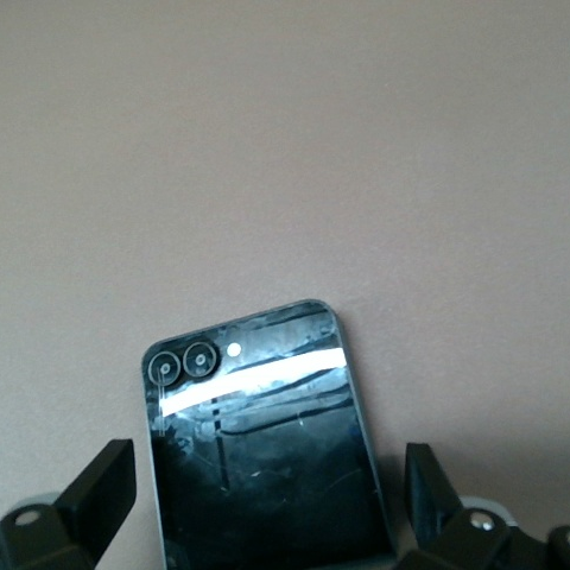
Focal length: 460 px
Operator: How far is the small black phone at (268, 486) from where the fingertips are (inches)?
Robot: 0.7 in
